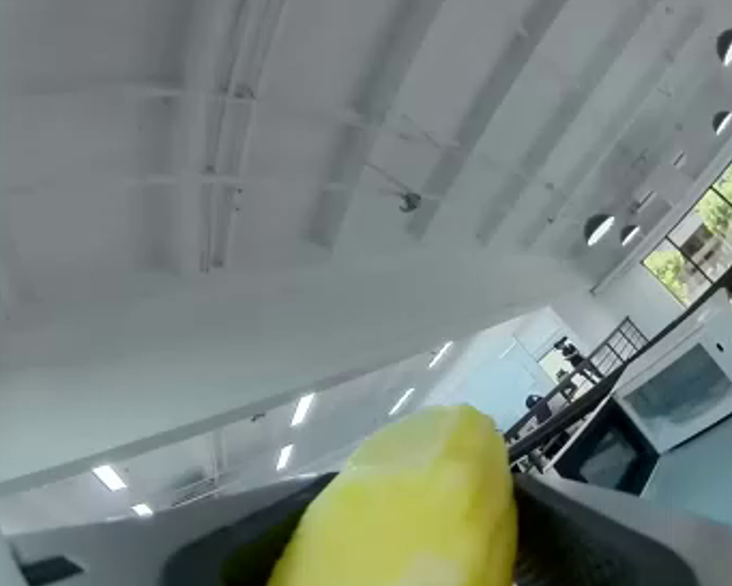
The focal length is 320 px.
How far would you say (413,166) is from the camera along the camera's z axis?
3427 mm

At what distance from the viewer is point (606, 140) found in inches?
162.13

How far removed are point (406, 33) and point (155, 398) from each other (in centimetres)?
323.1

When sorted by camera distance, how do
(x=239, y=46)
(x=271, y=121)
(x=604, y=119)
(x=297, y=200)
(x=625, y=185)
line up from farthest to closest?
(x=625, y=185)
(x=604, y=119)
(x=297, y=200)
(x=271, y=121)
(x=239, y=46)

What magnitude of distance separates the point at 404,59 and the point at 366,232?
185.6cm

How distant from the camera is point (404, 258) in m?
4.05

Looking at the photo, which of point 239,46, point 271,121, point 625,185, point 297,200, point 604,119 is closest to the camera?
point 239,46

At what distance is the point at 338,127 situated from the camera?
262.1cm

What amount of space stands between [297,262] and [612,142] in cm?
515.0

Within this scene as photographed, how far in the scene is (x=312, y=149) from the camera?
2.65 meters

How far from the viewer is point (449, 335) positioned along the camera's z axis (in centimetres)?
348.6

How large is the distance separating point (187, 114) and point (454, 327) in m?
3.09

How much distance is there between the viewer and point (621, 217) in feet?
17.48

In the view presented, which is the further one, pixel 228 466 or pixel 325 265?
pixel 228 466

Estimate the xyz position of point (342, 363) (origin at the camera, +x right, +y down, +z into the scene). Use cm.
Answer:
(-20.7, 59.5, 272.7)

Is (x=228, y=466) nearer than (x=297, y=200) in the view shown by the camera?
No

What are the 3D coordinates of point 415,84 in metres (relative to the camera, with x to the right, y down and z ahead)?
(0.394, -1.954, 2.741)

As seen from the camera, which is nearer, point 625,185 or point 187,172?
point 187,172

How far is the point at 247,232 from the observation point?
2822 mm

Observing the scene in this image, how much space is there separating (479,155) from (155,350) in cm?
386.9

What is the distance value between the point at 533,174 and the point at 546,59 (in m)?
1.64

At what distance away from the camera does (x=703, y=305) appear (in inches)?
25.07

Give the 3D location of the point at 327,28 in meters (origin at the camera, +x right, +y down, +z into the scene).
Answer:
(-0.343, -1.845, 1.978)
